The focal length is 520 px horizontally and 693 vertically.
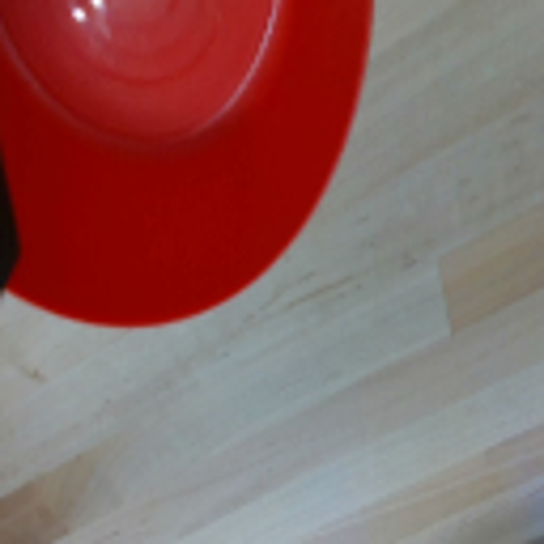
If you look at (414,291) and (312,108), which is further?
(414,291)

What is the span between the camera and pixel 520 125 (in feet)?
0.643

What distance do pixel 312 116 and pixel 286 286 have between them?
72 mm

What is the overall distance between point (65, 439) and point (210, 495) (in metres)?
0.075

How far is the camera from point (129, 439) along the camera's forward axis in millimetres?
249

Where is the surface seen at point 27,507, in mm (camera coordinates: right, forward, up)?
(-123, 265, -89)

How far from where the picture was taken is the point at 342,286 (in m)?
0.222

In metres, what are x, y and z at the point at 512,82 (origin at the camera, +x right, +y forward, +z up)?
(0.085, 0.188, 0.050)

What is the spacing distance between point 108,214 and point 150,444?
0.117 meters

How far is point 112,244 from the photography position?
6.28 inches

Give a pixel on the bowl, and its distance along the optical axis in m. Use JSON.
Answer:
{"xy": [159, 129], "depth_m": 0.170}

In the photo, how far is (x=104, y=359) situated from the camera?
0.736ft

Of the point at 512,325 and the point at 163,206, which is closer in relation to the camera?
the point at 163,206

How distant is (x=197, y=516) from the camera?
0.923 ft

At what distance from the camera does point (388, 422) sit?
0.870 ft

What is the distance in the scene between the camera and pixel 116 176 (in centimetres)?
16.7

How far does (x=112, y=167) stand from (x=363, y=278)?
0.107 m
